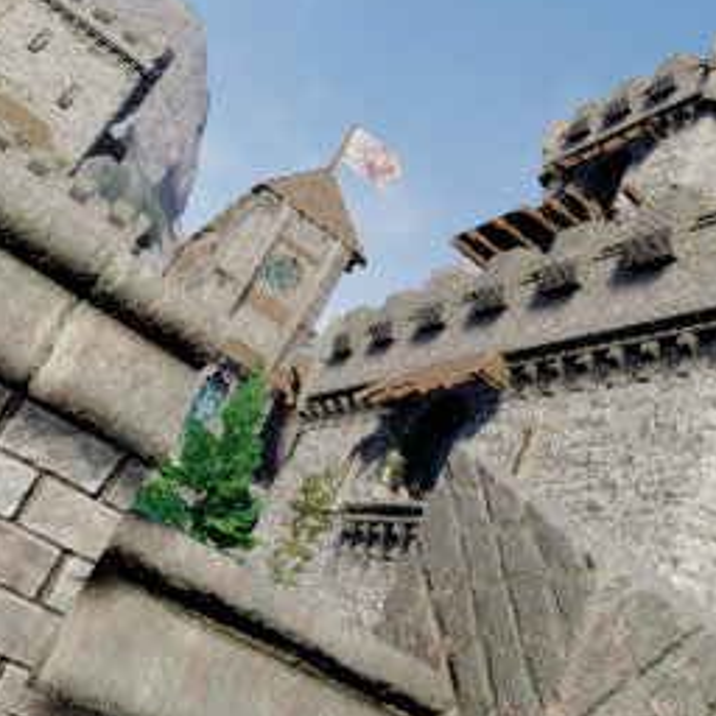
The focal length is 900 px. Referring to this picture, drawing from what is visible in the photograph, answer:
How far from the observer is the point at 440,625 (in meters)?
3.31

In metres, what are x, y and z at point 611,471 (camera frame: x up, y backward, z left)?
(-2.23, -17.37, -5.06)

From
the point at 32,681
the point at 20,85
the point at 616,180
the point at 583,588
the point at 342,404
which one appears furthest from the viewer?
the point at 20,85

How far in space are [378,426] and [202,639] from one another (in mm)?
25021

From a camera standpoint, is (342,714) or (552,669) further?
(342,714)

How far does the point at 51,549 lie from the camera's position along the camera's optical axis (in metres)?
2.49

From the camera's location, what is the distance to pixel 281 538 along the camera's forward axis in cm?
2906

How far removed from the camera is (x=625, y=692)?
273 centimetres

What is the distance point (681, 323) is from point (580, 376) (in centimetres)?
303

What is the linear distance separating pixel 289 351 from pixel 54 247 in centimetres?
4529

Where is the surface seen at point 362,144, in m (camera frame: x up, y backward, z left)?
(13.18, -54.89, -0.47)

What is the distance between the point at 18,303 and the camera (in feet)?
8.29

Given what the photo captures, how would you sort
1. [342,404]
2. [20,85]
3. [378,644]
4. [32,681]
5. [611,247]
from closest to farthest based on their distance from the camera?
[32,681] → [378,644] → [611,247] → [342,404] → [20,85]

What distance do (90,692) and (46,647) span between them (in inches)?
6.6

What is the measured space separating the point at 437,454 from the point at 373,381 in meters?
4.36

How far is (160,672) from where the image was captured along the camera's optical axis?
2578 millimetres

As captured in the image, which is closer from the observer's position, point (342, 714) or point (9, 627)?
point (9, 627)

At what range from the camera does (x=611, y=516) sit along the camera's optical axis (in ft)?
54.6

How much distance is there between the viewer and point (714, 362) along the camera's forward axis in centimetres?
1660

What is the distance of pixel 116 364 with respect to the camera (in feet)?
8.60

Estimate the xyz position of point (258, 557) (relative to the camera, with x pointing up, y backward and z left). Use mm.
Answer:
(-6494, -29669, 3102)

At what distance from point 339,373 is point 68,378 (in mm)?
29526

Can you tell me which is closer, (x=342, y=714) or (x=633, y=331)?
(x=342, y=714)
